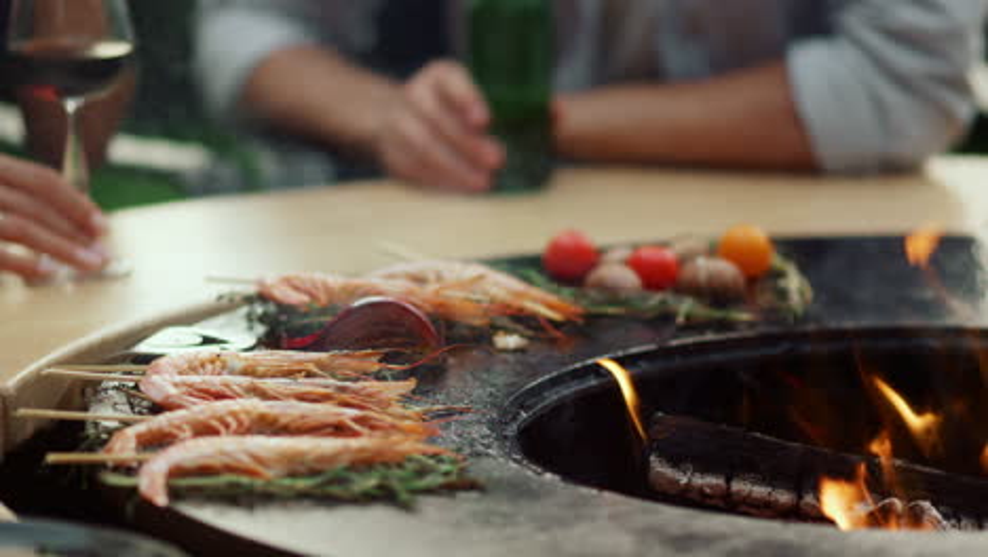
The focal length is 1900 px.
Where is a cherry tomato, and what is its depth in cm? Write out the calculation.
Position in the image: (571, 256)
Endpoints: (545, 269), (594, 245)
Apparent size = √((594 − 545)² + (269 − 245)²) = 55 px
Actual size ≈ 3.2 cm
Distance = focal length × actual size ÷ apparent size = 1900 × 3.2 ÷ 55 = 110.5 cm
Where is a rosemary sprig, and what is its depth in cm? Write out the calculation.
Position in the image: (332, 482)
Endpoints: (104, 482), (476, 482)
Apparent size = 476 − 104 = 372 px
Actual size ≈ 15.9 cm
Distance = focal length × actual size ÷ apparent size = 1900 × 15.9 ÷ 372 = 81.2 cm
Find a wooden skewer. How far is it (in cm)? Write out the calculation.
Position in the image: (77, 414)
Endpoints: (15, 412), (148, 418)
Apparent size = √((148 − 15)² + (418 − 412)²) = 133 px
Actual size ≈ 6.0 cm
Distance = focal length × actual size ÷ apparent size = 1900 × 6.0 ÷ 133 = 85.7 cm
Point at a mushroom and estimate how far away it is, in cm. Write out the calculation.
Position in the image: (712, 279)
Endpoints: (680, 273), (744, 285)
Apparent size = √((744 − 680)² + (285 − 273)²) = 65 px
Actual size ≈ 3.8 cm
Distance = focal length × actual size ÷ apparent size = 1900 × 3.8 ÷ 65 = 111.1 cm
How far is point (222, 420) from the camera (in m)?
0.842
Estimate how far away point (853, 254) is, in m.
1.217
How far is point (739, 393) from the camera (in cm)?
106.5
